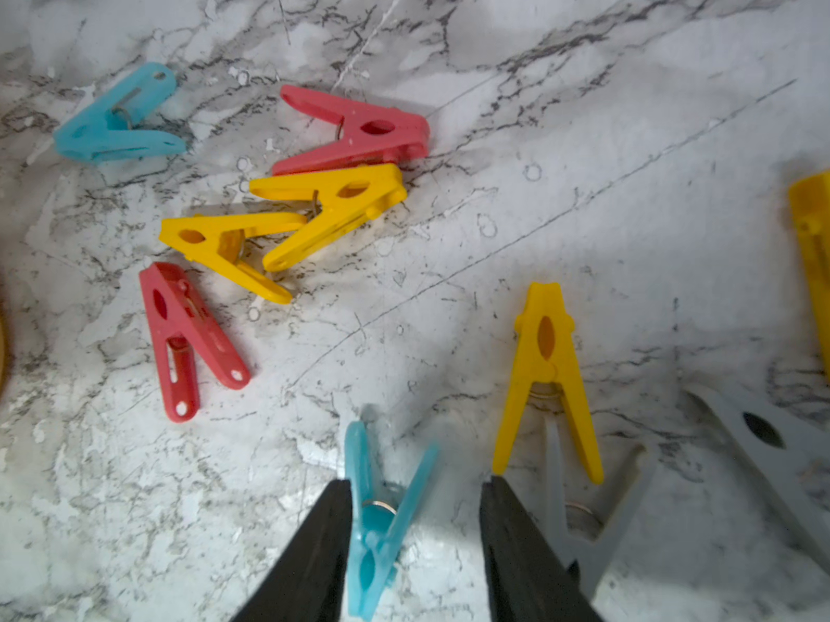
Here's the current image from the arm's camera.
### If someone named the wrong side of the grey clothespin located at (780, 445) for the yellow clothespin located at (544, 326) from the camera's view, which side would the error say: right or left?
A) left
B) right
B

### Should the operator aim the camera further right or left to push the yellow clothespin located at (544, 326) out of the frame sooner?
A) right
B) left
B

